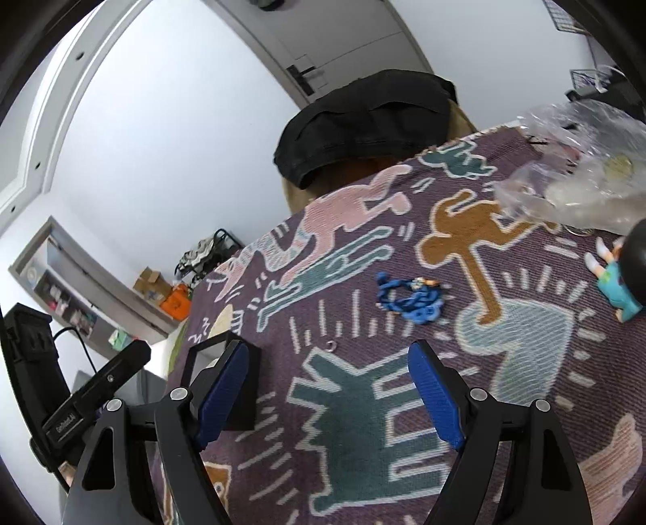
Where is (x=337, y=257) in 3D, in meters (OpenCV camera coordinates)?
(0.015, -0.030, 0.356)

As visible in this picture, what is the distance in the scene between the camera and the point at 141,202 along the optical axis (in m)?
1.60

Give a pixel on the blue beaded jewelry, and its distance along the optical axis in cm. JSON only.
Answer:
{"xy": [412, 301], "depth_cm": 22.5}

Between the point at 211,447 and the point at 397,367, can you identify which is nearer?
the point at 397,367

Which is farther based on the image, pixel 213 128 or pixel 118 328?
pixel 118 328

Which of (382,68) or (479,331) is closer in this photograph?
(479,331)

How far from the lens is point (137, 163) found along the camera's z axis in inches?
53.49

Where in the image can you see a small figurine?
(618, 283)

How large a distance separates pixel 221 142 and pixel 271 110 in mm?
398

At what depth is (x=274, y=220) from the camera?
187.6 centimetres

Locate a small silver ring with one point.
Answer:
(332, 345)

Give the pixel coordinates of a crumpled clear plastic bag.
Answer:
(577, 178)

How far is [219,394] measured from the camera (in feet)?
0.27

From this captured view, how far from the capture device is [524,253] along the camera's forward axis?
0.627 ft

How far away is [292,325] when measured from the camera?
32.0cm

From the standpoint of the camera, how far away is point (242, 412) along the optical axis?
0.802 feet

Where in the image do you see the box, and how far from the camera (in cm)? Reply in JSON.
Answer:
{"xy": [250, 390], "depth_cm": 27.3}

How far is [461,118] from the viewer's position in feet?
1.37

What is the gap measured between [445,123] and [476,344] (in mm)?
470

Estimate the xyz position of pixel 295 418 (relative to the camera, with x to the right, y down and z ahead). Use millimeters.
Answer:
(-33, 147, 230)

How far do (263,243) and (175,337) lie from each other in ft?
8.43

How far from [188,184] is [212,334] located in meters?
1.62
